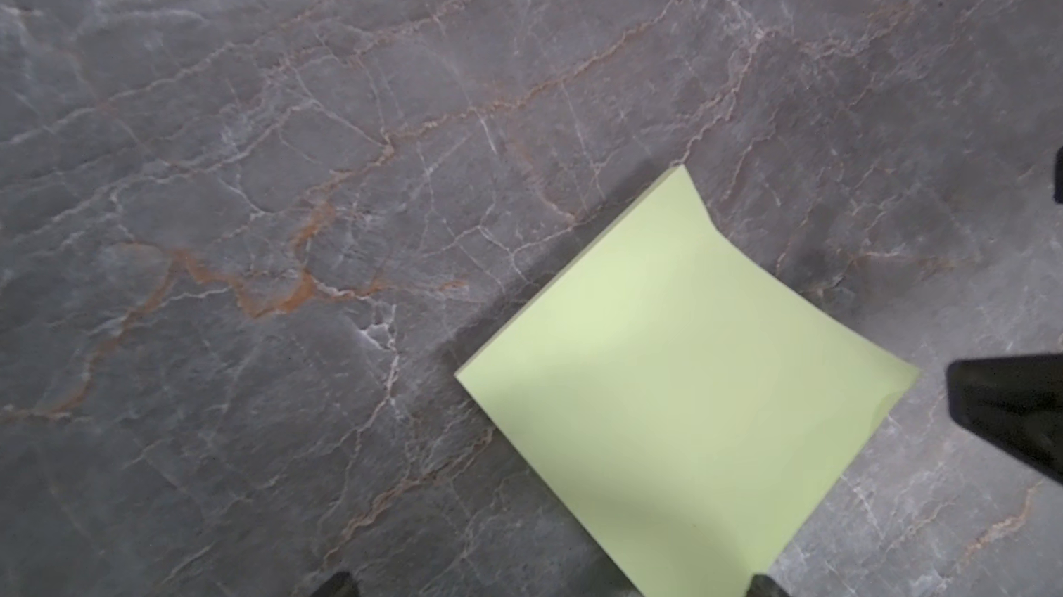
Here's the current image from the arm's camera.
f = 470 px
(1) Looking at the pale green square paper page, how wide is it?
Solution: 8.9 centimetres
